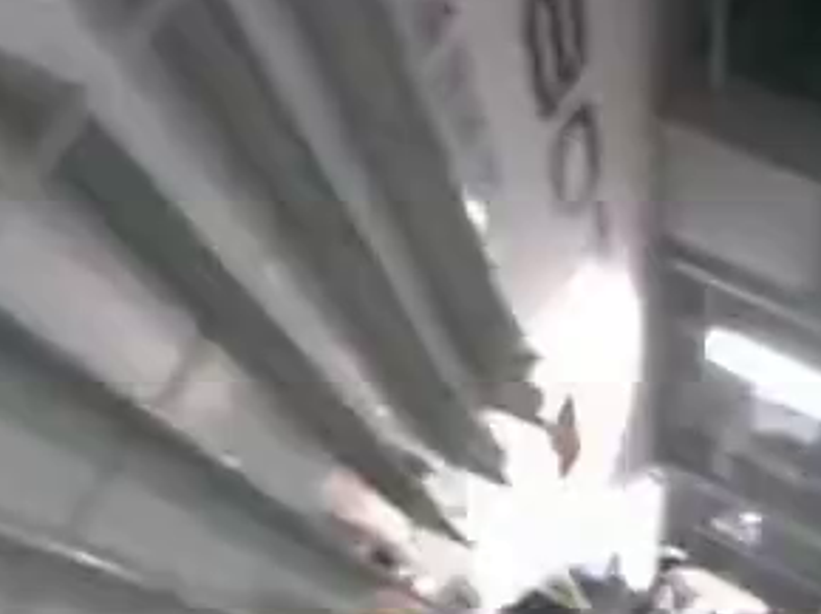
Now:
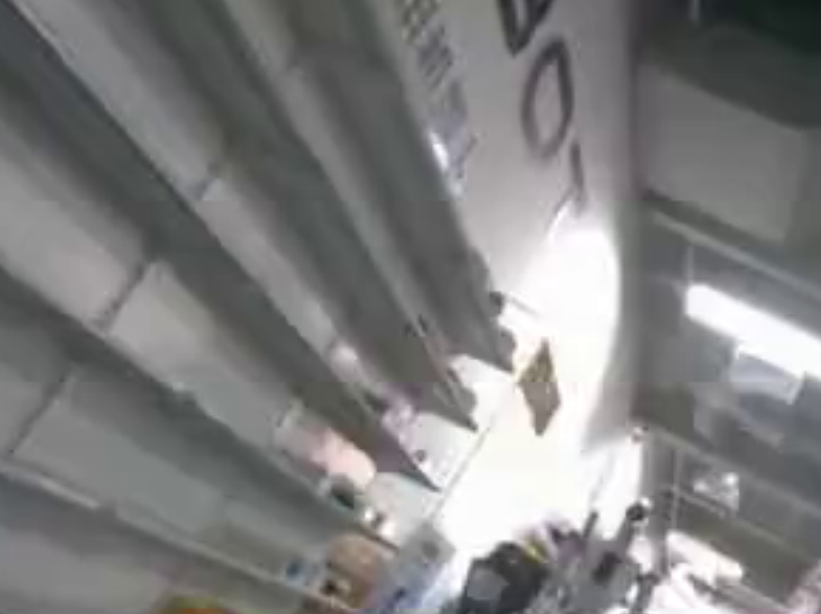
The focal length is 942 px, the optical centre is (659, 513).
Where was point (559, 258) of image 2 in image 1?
[583, 308]
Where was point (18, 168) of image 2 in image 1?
[90, 267]
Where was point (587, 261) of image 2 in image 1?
[610, 310]
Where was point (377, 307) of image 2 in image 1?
[418, 374]
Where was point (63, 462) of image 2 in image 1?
[122, 541]
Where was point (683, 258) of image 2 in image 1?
[703, 304]
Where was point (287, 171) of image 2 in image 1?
[337, 253]
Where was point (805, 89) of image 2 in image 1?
out of view
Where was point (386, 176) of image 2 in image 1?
[425, 248]
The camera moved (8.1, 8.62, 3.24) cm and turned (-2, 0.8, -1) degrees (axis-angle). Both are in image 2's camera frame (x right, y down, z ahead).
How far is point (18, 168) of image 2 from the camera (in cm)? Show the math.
Same point in image 1: (90, 267)
Lens distortion: too large to triangulate
Estimated depth ≈ 172.8 cm
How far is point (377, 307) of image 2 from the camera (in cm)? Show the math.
Same point in image 1: (418, 374)
Lens distortion: small
Without the rotation = (418, 374) rotated by (2, -0.8, 1) degrees = (405, 335)
Disparity in x = 405 − 377 = 28 px
Pixels from centre = 405 − 659 = -254 px
Depth = (focal length × move right − pixels from centre × move ahead) / disparity = (942 × 8.1 − (-254) × 3.24) / 28 = (7630.2 − (-822.96)) / 28 = 8453.16 / 28 = 301.9 cm
